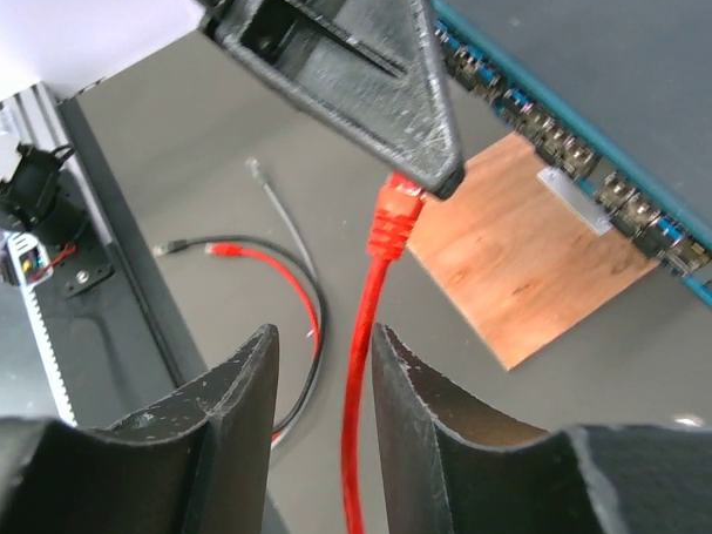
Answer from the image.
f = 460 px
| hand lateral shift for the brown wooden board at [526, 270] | right by 21.0 centimeters |
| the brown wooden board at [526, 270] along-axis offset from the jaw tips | 23.9 centimeters |
